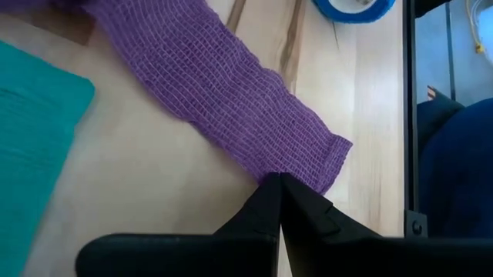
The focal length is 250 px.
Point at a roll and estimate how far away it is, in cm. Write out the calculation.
Location: (344, 11)
Edge pixels: (320, 11), (387, 11)
Size in pixels = 387 − 320 = 67 px
True size ≈ 3.5 cm
Depth = focal length × true size / size in pixels = 250 × 3.5 / 67 = 13.1 cm
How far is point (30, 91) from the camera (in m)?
0.070
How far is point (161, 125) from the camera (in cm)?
8.8
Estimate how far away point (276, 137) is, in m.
0.112
